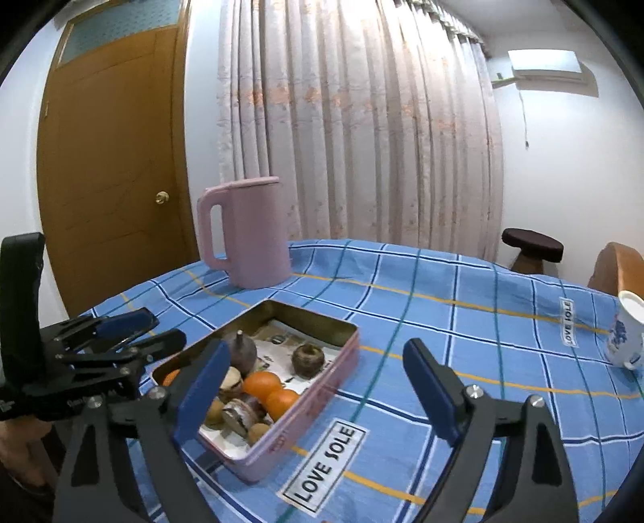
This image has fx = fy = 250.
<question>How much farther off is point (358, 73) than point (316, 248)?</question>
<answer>44.2 centimetres.</answer>
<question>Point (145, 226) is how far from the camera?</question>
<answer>90.5 centimetres.</answer>
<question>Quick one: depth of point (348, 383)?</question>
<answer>25.1 centimetres.</answer>
